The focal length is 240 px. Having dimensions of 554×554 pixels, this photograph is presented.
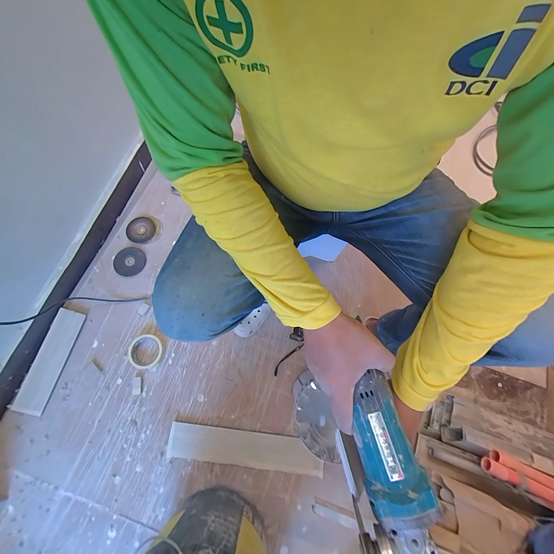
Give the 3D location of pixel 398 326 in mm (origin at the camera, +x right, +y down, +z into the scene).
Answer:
(274, 110, 548)

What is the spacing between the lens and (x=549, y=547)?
1.646 feet

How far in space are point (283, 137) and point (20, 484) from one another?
1061mm

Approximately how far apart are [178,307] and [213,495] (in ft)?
1.869

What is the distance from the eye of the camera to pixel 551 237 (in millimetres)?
221

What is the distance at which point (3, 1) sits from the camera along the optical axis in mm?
481

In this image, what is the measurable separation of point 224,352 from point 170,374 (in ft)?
0.551

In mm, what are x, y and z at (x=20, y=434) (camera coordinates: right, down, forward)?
(-719, 440, 682)

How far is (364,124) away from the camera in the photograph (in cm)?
22.4

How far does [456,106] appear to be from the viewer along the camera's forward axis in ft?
0.640

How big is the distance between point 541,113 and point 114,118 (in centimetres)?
100.4

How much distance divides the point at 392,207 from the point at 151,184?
83.4 centimetres

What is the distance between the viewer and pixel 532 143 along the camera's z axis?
0.198 m

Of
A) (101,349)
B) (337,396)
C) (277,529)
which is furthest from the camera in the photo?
(101,349)

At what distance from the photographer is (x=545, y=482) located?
54.0 cm

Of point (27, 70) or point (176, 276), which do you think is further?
point (27, 70)

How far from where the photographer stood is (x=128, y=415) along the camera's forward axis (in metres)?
0.693

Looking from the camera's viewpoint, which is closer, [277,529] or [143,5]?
[143,5]

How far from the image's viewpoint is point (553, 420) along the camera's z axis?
0.690 meters

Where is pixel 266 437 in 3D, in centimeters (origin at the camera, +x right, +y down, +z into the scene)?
(-2.9, 43.9, 66.4)

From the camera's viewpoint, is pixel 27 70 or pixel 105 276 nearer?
pixel 27 70

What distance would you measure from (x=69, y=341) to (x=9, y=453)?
1.092 feet

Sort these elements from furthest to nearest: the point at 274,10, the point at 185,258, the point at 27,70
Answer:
the point at 27,70, the point at 185,258, the point at 274,10
